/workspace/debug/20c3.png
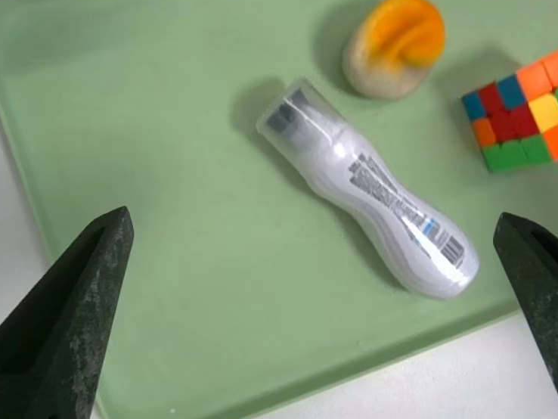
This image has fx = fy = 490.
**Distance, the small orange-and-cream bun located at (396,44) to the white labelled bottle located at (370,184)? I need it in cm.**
roughly 8.0 cm

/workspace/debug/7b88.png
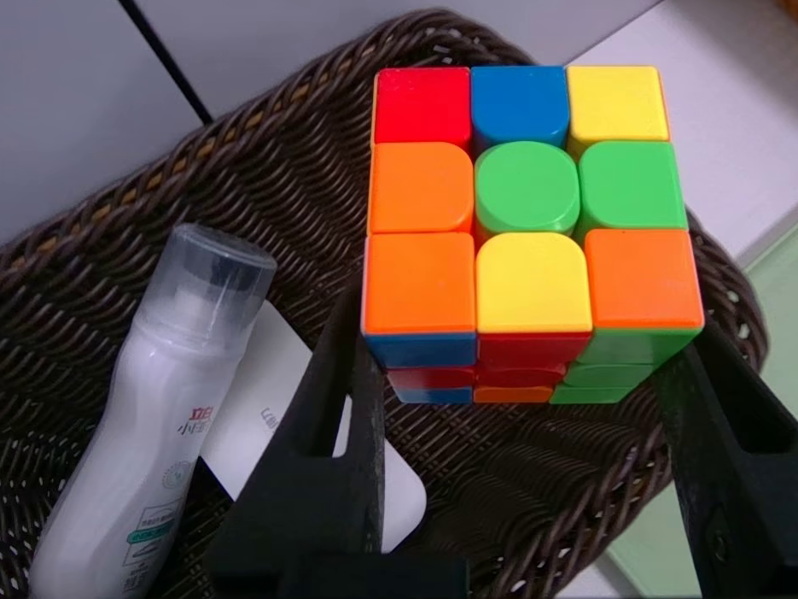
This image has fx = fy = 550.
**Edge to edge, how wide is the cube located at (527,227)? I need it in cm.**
roughly 1.9 cm

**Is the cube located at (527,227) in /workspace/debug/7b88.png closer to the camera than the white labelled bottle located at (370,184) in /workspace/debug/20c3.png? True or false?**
true

